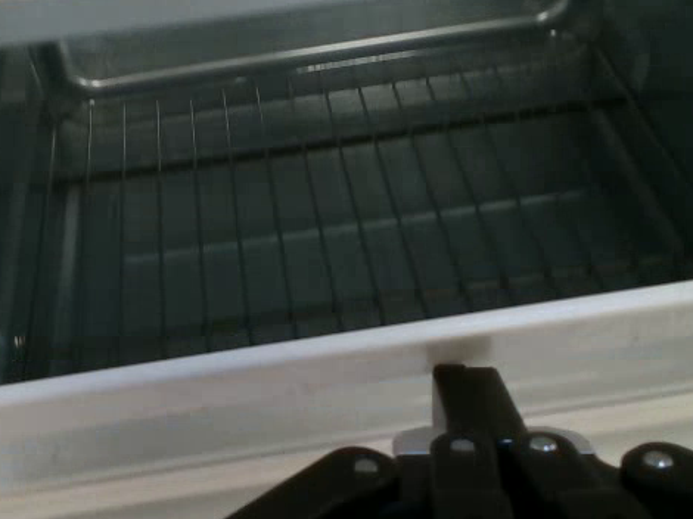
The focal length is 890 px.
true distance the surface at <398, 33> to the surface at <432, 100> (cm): 5.6
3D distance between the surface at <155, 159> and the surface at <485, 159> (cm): 19.2
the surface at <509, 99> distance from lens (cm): 53.9
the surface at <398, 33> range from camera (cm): 56.7
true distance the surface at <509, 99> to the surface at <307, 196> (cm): 13.9
